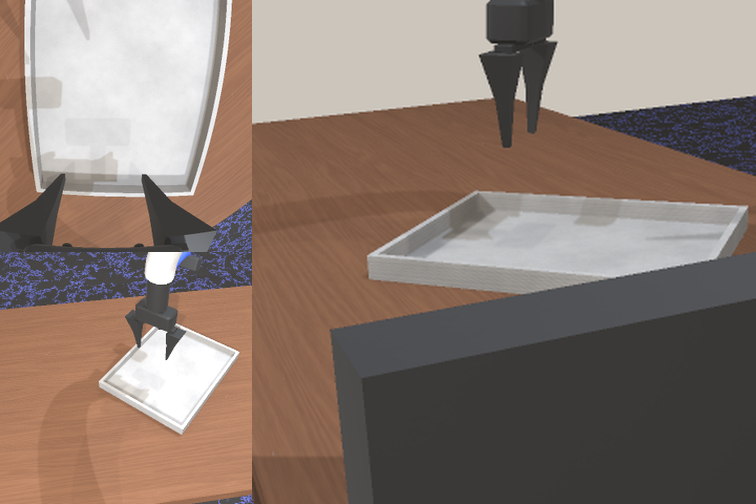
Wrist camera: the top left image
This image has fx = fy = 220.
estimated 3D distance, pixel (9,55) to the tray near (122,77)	12.9 cm.
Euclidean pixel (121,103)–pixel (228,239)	194.3 cm.
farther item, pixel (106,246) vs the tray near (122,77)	Pixel (106,246).
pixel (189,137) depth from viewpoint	26.6 cm.
